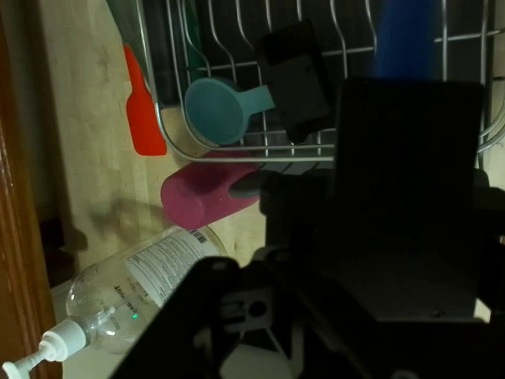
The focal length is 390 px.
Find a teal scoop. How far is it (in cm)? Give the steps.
Location: (215, 112)
Edges: (222, 145), (232, 82)
Span in the image = sqrt((232 - 222)^2 + (145 - 82)^2) = 64 px
Real span: about 6.8 cm
Distance = focal length * real span / span in the image = 390 * 6.8 / 64 = 41.4 cm
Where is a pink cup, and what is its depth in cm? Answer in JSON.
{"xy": [197, 195], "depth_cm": 36.1}
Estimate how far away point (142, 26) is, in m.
0.358
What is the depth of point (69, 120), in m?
0.584
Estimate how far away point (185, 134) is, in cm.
51.7
